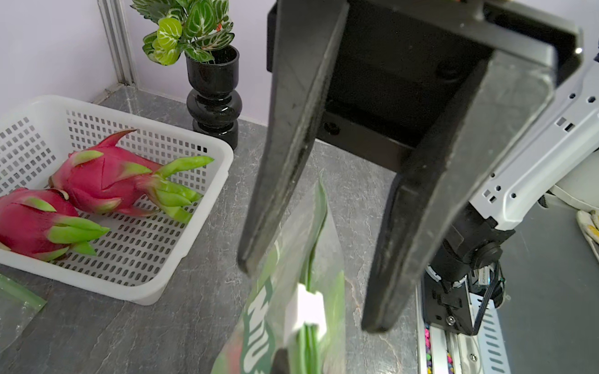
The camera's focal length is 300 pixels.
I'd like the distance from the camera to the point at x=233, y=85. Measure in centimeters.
~55.2 centimetres

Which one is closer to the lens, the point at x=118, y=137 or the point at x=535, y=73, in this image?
the point at x=535, y=73

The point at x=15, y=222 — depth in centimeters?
~34.6 centimetres

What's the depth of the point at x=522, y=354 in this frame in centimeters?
~44.9 centimetres

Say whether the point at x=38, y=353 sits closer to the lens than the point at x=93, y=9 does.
yes

